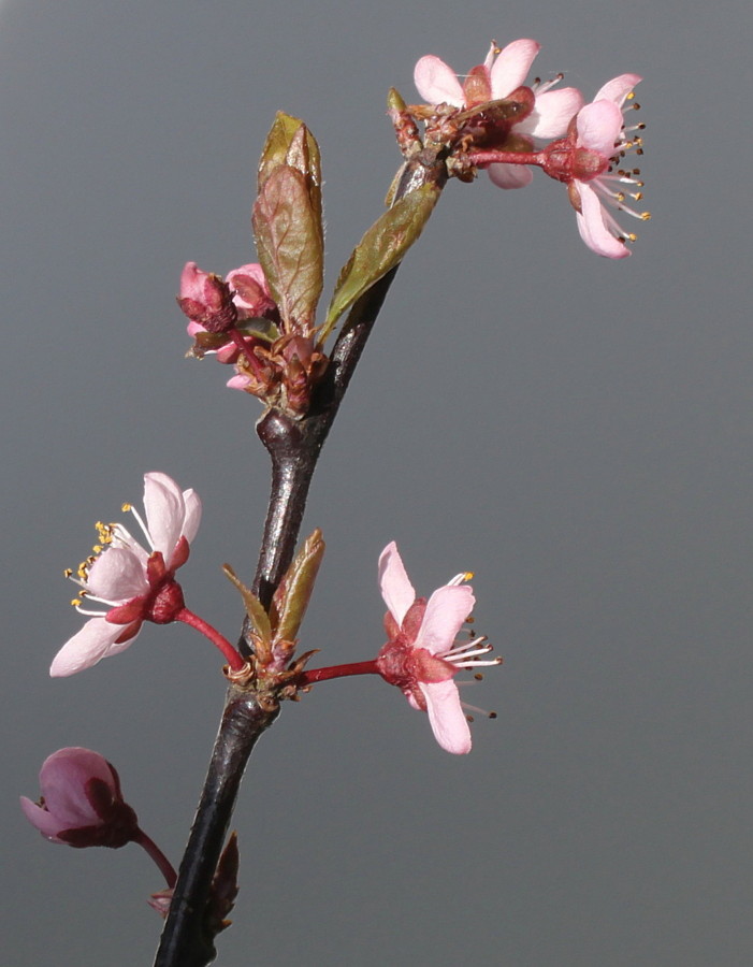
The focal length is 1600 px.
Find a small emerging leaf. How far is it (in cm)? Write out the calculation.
Location: (289, 246)
Edges: (280, 167), (302, 334)
Span in the image = sqrt((302 - 280)^2 + (334 - 167)^2) = 168 px
Actual span: about 1.7 cm
Distance from the camera = focal length * actual span / span in the image = 1600 * 1.7 / 168 = 16.2 cm
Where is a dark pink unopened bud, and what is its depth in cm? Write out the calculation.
Location: (81, 802)
Edges: (41, 769), (130, 841)
Span in the image = sqrt((130 - 41)^2 + (841 - 769)^2) = 114 px
Actual span: about 1.2 cm
Distance from the camera = focal length * actual span / span in the image = 1600 * 1.2 / 114 = 16.8 cm
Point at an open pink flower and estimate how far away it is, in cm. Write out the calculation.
Location: (428, 647)
Edges: (393, 542), (458, 752)
Span in the image = sqrt((458 - 393)^2 + (752 - 542)^2) = 220 px
Actual span: about 2.2 cm
Distance from the camera = focal length * actual span / span in the image = 1600 * 2.2 / 220 = 16.0 cm
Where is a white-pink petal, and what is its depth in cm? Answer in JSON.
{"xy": [88, 647], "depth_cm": 16.0}
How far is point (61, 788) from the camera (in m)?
0.17
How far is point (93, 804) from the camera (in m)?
0.17
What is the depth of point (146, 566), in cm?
16.3
